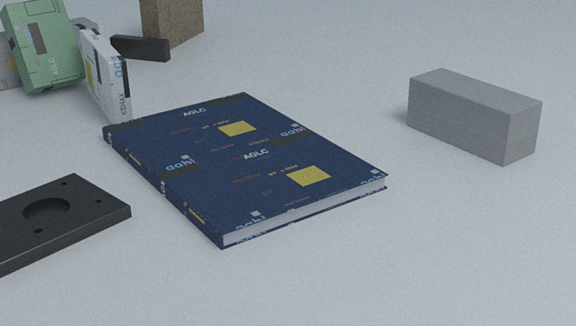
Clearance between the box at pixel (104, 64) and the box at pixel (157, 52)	8.7 cm
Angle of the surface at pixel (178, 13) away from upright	0 degrees
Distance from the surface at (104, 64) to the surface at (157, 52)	17.6 cm
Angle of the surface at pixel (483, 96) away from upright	90 degrees
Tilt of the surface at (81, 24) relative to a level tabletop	2 degrees
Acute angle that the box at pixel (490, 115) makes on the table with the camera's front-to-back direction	37 degrees
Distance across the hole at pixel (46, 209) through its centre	3.1 cm
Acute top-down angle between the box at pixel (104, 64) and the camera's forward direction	27 degrees
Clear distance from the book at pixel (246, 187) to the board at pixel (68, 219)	3.0 cm
